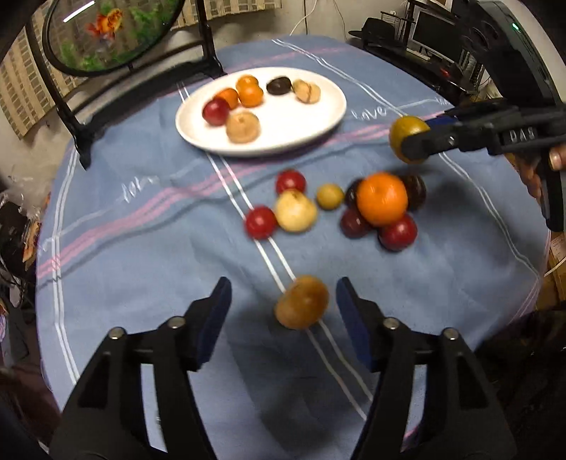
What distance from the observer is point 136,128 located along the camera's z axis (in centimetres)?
31.4

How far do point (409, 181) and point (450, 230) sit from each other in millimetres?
83

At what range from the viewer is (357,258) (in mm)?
196

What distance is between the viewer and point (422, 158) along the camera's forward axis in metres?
0.13

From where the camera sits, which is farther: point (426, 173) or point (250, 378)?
point (426, 173)

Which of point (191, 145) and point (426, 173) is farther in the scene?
point (191, 145)

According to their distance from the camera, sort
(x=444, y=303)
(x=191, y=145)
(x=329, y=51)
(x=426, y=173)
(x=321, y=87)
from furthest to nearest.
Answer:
1. (x=329, y=51)
2. (x=321, y=87)
3. (x=191, y=145)
4. (x=426, y=173)
5. (x=444, y=303)

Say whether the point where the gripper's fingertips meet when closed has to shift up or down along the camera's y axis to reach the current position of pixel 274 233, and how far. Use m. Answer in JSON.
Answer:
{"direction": "up", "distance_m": 0.026}

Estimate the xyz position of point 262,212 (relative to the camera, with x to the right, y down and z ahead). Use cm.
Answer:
(-1.8, -1.1, 19.5)

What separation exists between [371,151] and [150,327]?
32.2 cm

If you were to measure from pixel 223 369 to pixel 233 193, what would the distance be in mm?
178

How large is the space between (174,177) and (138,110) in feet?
0.92

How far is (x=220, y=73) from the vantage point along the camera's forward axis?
35.8 centimetres

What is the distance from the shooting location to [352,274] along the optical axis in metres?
0.19

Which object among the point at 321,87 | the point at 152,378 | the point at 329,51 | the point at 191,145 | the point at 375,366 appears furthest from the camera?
the point at 329,51

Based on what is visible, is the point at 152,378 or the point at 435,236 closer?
the point at 152,378

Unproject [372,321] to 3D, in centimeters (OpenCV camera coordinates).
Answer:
(3.7, 4.0, 7.7)

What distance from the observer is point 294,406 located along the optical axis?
12.8 centimetres

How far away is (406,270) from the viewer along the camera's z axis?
0.606ft

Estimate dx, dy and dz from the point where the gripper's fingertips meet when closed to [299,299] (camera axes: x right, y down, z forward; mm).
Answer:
(12, 17, 11)

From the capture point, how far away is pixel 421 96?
33.4 cm

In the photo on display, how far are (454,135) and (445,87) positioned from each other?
102.6cm

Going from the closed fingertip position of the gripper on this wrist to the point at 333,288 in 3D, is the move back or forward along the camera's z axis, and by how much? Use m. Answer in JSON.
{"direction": "forward", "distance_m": 0.053}

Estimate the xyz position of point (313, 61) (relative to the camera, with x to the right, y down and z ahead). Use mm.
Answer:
(72, -374, 392)

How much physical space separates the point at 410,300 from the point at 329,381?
0.10 m

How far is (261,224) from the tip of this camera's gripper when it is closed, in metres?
0.07

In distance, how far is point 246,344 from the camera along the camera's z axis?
159 mm
